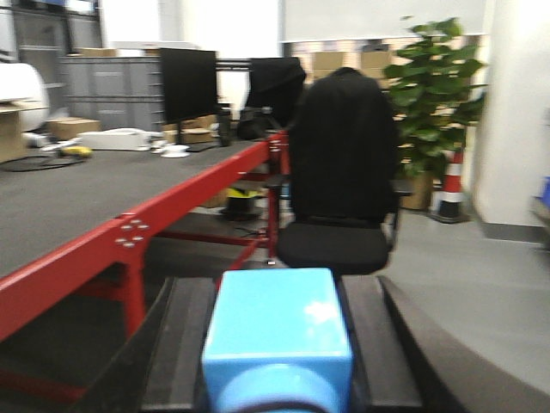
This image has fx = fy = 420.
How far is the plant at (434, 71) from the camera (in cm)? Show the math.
Physical size ≈ 96.4 cm
Opposite edges: (425, 24), (449, 150)
Size in the image = √((449 - 425)² + (150 - 24)²) = 128 px
Depth = focal length × physical size / size in the image = 420 × 96.4 / 128 = 316.3 cm
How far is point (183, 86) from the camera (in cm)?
191.1
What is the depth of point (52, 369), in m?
1.672
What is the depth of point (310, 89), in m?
2.027
